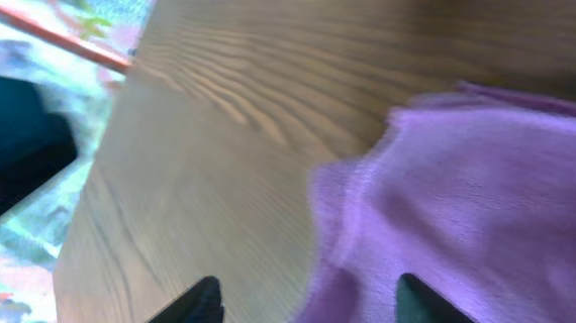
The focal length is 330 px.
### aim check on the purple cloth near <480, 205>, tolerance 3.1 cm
No

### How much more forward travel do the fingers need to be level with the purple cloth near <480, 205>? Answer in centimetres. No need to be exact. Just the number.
5

